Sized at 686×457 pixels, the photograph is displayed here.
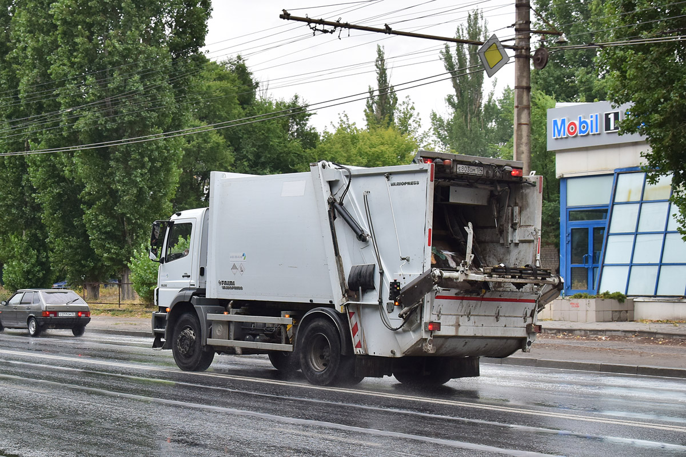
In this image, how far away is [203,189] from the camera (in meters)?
61.5

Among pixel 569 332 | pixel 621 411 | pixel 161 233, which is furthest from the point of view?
pixel 569 332

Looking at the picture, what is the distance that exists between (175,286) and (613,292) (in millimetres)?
15471

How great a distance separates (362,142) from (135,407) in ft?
185

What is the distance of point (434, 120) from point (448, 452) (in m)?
64.3

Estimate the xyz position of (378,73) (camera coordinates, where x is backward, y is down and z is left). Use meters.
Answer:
(-67.19, -12.70, -2.89)

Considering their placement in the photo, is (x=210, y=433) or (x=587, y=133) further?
(x=587, y=133)

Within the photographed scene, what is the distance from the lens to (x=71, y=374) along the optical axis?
12.9m

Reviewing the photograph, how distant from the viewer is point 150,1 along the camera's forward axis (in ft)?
127

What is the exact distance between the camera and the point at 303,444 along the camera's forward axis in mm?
7363

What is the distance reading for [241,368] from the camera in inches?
584

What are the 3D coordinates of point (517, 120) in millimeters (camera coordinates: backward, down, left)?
(-16875, -2223, -3591)

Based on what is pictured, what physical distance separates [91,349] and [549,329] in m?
11.4

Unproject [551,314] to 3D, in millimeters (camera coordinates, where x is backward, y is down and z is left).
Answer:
(-23766, 2500, -6054)

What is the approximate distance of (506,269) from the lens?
36.3ft

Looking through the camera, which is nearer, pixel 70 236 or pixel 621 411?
pixel 621 411

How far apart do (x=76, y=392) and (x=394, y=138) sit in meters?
55.2

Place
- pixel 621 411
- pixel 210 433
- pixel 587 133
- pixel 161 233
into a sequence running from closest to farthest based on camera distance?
pixel 210 433, pixel 621 411, pixel 161 233, pixel 587 133

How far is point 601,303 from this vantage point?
23.0m

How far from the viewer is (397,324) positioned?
35.6ft

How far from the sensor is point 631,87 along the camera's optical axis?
1662 centimetres

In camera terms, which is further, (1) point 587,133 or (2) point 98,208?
(2) point 98,208

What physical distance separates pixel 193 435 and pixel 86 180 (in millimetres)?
31951
